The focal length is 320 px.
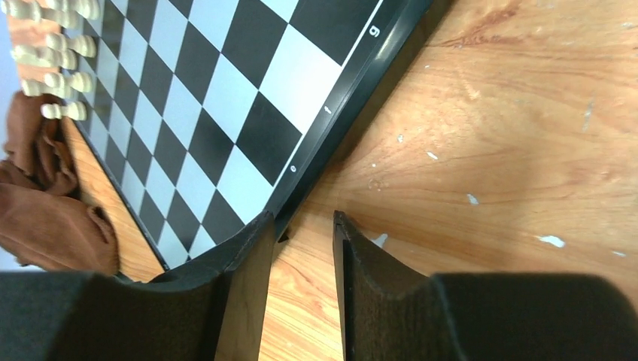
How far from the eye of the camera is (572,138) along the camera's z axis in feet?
0.310

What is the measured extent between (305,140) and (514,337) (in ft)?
0.365

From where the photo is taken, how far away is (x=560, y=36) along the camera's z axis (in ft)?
0.302

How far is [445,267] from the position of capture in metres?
0.125

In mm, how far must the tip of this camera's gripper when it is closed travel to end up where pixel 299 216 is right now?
19

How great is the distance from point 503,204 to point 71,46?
31.0 centimetres

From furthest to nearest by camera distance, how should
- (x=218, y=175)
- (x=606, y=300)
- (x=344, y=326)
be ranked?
1. (x=218, y=175)
2. (x=344, y=326)
3. (x=606, y=300)

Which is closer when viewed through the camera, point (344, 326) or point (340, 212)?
point (344, 326)

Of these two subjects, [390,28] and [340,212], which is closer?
[390,28]

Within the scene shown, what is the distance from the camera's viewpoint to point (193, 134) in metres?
0.183

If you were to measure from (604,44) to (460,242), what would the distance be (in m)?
0.073

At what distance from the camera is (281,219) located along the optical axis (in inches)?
5.92

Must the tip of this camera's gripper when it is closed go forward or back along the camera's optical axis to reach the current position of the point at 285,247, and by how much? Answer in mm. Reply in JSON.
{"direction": "forward", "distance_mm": 30}

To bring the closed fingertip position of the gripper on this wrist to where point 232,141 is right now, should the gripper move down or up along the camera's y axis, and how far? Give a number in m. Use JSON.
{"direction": "up", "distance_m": 0.038}

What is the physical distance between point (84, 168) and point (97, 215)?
59 millimetres

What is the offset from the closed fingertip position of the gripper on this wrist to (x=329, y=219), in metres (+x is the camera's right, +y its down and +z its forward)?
(0.013, 0.000, 0.007)

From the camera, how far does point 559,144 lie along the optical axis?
0.317ft

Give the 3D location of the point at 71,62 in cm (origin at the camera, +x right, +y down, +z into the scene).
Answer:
(-20.5, -9.7, 26.9)

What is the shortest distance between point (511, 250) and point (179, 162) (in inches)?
7.04

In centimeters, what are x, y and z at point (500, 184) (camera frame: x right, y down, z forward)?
(6.2, 0.2, 10.8)

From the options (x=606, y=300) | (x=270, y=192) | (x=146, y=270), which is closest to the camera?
(x=606, y=300)

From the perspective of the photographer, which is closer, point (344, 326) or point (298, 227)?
point (344, 326)

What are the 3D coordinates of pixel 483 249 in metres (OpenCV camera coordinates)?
(0.060, 0.025, 0.115)

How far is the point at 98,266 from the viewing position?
331 millimetres

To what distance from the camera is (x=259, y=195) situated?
15.8cm

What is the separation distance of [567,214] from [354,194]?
76 millimetres

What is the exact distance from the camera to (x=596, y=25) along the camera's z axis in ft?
0.286
